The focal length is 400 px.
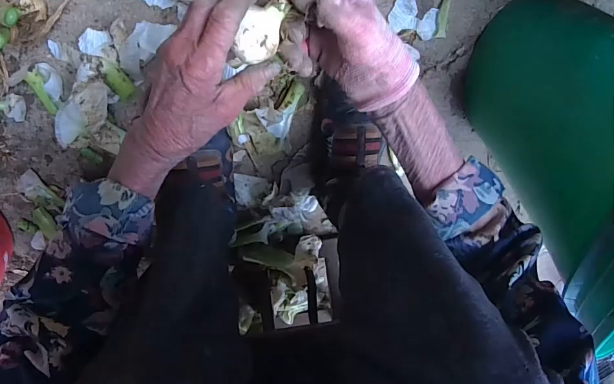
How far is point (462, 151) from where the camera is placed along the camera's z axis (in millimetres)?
558

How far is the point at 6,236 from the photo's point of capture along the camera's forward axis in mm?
463

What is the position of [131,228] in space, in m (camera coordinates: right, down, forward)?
(-0.127, 0.029, 0.271)

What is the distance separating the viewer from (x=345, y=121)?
431 millimetres

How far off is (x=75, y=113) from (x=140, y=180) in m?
0.177

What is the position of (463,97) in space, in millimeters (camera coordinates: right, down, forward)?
(214, -118, 497)

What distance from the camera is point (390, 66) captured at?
0.889ft

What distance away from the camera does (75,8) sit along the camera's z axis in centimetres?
32.3

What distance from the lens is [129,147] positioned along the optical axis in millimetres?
271

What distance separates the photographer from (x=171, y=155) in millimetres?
269

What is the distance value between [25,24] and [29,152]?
0.199 m

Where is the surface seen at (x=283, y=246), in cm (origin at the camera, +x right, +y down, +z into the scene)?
(-3.4, 8.0, 58.6)

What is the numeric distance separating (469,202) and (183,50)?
0.812 feet

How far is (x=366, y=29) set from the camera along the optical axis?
249 mm

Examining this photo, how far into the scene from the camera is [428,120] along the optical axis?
30.1 centimetres
